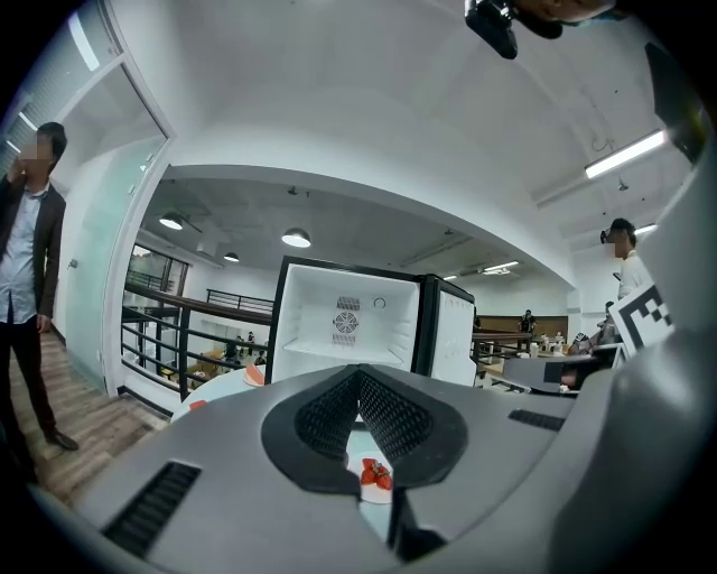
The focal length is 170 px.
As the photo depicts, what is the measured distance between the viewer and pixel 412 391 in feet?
0.232

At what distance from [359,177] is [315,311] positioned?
1.173 metres

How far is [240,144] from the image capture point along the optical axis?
3.527ft

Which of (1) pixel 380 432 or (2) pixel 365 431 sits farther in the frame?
(2) pixel 365 431

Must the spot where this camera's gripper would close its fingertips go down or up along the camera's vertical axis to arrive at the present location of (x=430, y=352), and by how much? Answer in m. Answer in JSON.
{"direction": "down", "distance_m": 0.125}

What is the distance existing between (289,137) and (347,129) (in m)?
0.583

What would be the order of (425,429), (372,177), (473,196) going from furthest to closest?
(473,196), (372,177), (425,429)

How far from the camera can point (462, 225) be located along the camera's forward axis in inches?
61.38

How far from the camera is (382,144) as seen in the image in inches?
55.32

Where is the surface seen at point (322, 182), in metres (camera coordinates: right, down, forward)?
(-0.273, -0.816, 1.259)

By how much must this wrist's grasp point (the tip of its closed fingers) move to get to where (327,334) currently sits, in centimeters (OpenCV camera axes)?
(-11.0, 14.2, 49.5)

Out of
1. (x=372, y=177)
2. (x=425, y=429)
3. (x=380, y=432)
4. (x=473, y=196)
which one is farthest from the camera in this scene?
(x=473, y=196)

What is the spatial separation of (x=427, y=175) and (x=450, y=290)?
1533mm

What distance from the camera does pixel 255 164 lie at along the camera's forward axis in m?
1.080

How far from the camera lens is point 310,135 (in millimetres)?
1247

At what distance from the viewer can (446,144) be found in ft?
5.404

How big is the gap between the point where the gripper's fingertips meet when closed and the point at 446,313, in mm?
413

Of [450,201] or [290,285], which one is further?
[450,201]

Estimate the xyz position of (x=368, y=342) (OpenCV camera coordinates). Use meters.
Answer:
(0.047, 0.227, 0.610)

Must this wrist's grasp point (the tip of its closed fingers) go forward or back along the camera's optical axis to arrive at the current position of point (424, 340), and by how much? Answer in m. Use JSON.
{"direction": "forward", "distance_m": 0.295}

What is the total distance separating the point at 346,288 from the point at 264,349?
0.811 metres

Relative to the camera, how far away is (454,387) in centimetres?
6.8

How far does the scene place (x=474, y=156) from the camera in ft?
5.770

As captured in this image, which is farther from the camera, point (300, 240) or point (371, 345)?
point (300, 240)

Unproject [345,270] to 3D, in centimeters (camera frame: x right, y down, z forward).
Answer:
(-2.6, -2.9, 44.0)

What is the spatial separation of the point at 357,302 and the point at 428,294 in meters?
0.282

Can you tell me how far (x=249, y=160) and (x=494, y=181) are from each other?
9.765 ft
